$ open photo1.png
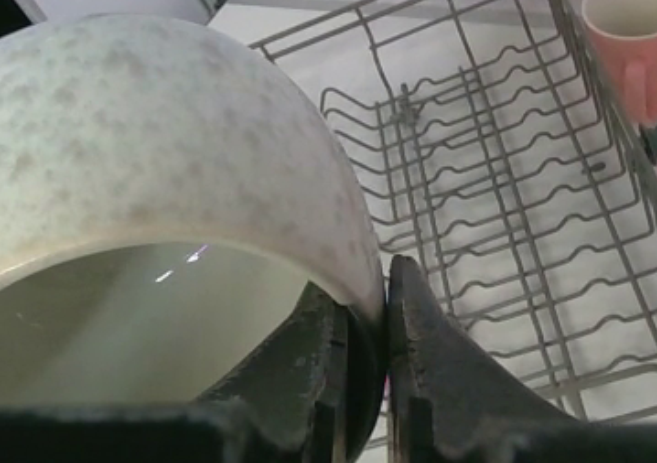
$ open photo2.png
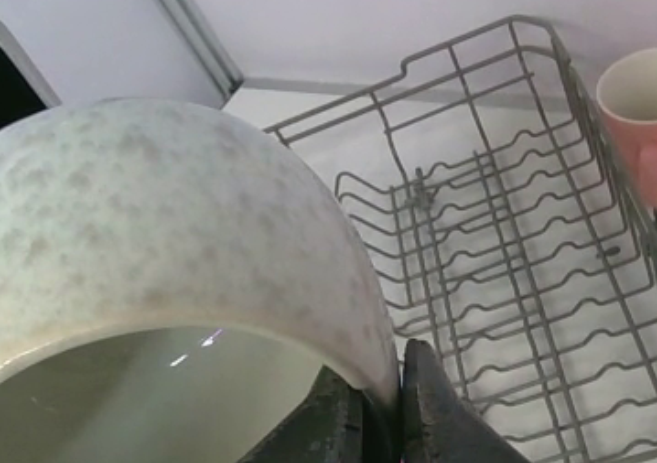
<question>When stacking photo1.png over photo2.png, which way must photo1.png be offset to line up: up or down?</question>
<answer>Down</answer>
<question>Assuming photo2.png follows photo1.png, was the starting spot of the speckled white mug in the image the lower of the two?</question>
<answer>No</answer>
